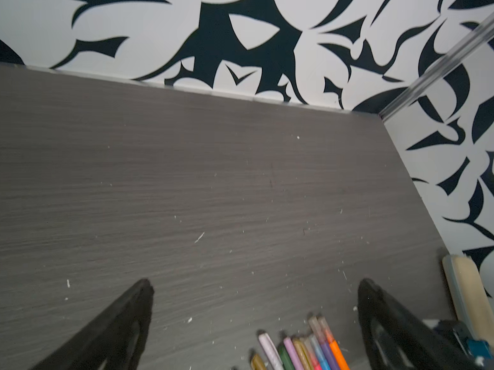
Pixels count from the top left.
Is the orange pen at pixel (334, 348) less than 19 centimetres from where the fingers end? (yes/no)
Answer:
No
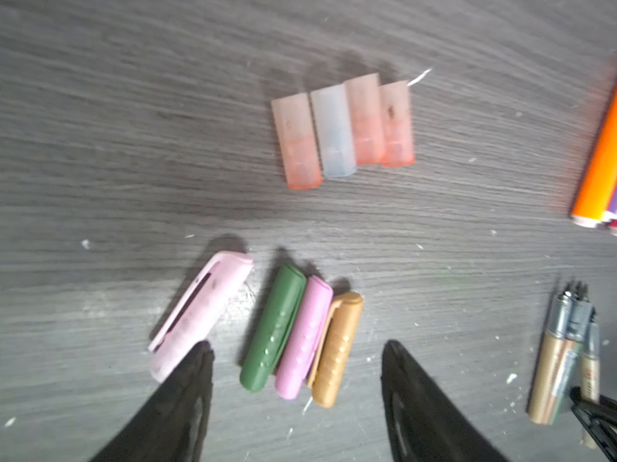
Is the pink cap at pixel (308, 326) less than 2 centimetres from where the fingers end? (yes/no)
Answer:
No
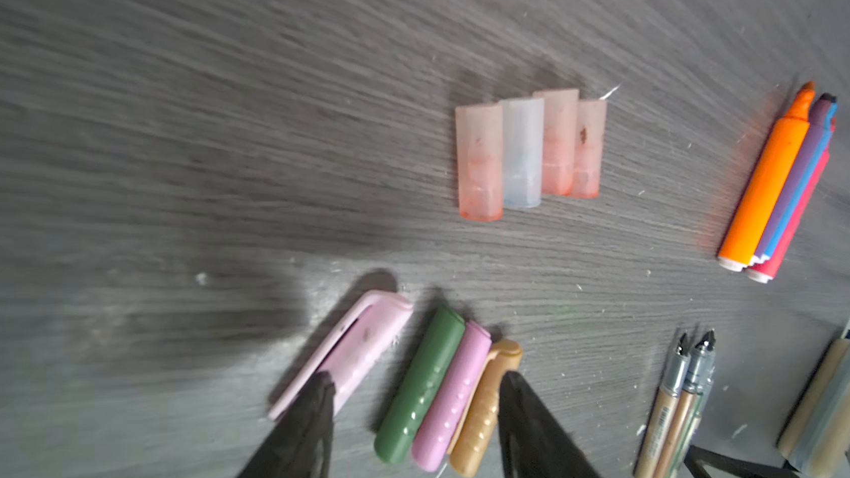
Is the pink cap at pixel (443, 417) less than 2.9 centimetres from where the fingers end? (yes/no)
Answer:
No
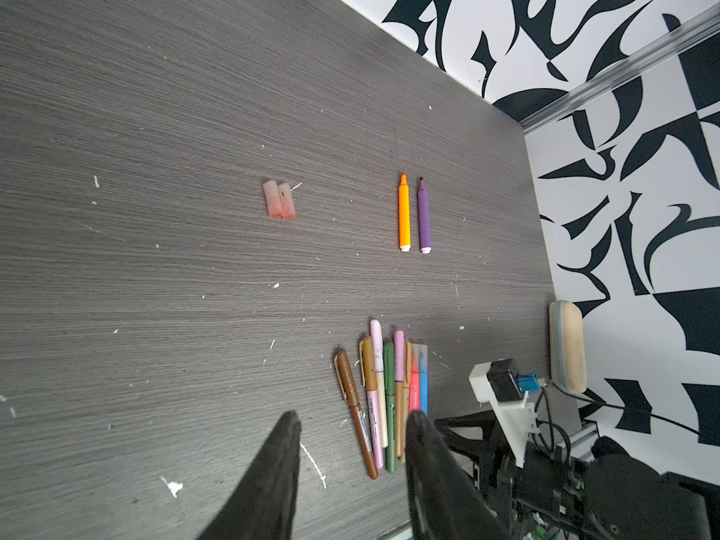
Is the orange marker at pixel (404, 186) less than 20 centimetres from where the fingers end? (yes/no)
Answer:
No
